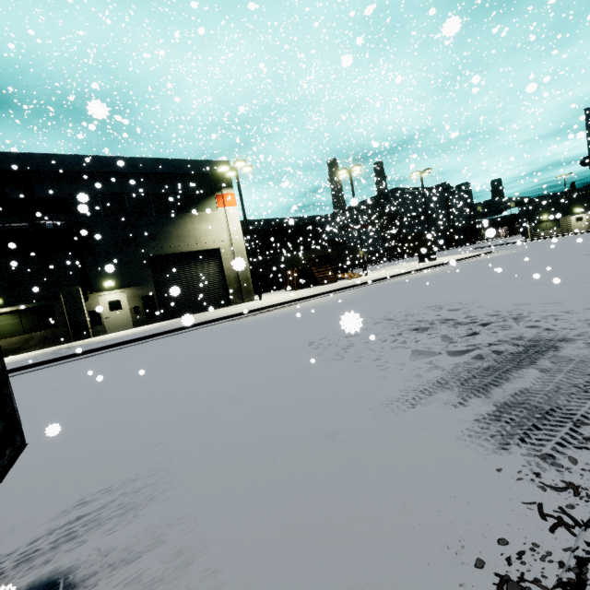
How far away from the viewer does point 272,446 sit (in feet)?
11.6

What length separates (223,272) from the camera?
74.1 feet

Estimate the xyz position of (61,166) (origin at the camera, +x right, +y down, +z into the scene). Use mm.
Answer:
(-13715, -7547, 17312)

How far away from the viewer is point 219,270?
22.7m

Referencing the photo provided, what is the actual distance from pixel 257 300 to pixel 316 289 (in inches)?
186

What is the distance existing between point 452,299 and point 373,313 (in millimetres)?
2908

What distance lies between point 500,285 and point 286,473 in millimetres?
12120

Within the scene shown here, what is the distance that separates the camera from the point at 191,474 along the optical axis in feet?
10.9

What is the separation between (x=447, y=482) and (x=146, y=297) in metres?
20.4

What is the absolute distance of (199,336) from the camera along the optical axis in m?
12.4

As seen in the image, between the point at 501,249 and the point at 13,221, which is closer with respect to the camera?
the point at 13,221

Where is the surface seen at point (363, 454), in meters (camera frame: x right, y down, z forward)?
(0.73, 1.69, 3.13)

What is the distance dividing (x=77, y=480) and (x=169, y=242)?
1897cm

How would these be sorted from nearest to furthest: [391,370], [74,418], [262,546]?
[262,546], [391,370], [74,418]

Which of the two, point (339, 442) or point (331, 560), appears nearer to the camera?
point (331, 560)

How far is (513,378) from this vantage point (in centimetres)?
415

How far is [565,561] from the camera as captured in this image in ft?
5.89

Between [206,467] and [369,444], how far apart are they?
1.87 metres

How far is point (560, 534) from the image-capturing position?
6.44ft

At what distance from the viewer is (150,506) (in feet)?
9.58

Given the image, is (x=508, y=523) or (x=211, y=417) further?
(x=211, y=417)

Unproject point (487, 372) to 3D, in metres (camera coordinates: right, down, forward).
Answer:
(2.90, 1.18, 4.46)

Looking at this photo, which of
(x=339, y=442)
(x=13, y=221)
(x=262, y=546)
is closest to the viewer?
(x=262, y=546)
